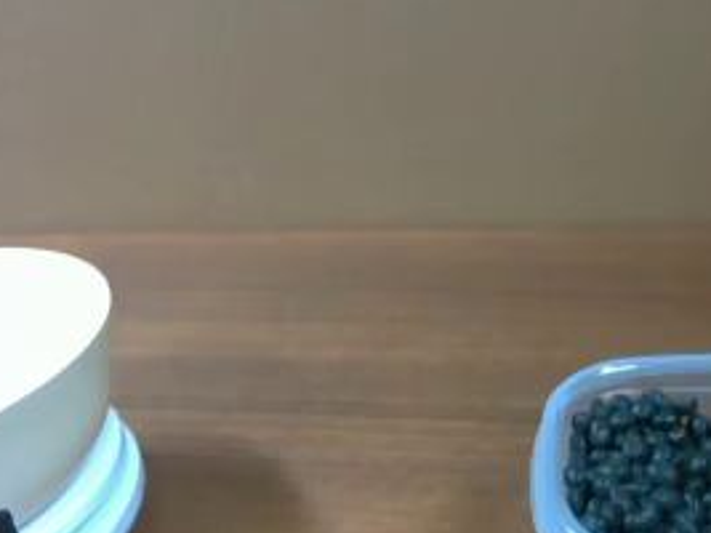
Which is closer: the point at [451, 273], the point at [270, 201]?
It looks like the point at [451, 273] is nearer.

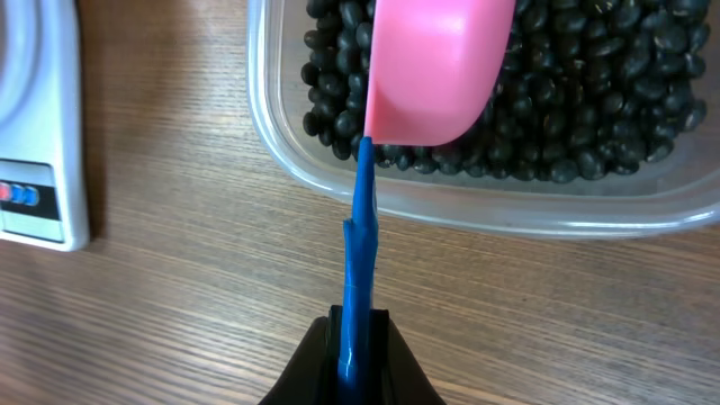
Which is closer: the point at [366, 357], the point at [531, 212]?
It looks like the point at [366, 357] is nearer.

